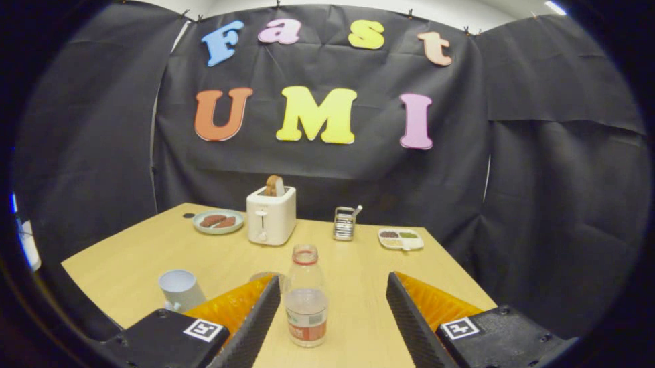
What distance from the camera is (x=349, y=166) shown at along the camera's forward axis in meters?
0.95

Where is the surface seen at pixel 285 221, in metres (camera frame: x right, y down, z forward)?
(-0.129, 0.130, 0.657)

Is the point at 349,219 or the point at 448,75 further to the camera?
the point at 448,75

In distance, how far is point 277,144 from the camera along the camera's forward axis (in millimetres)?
972

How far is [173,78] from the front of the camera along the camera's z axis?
0.96 meters

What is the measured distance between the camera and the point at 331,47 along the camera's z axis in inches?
36.13

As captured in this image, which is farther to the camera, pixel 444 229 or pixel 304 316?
pixel 444 229

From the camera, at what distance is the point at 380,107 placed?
92.5cm

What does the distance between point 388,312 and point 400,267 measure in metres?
0.18

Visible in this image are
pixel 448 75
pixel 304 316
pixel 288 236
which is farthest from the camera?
pixel 448 75

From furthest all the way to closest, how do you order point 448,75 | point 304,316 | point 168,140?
point 168,140 → point 448,75 → point 304,316

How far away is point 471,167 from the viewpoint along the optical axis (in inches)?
35.18

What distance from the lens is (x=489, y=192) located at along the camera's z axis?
0.85m

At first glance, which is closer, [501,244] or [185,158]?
[501,244]

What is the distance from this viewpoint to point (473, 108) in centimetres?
86.2

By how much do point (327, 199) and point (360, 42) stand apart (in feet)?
3.10

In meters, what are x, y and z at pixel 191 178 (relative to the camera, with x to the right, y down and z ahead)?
(-0.728, -0.039, 1.021)

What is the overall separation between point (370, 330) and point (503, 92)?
1210mm

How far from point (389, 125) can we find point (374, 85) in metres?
0.24

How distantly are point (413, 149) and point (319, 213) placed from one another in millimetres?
538

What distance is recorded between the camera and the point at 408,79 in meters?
0.90

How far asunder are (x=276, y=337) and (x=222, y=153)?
96.5cm

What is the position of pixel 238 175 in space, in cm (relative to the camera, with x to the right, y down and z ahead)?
(-42.5, -4.9, 99.4)
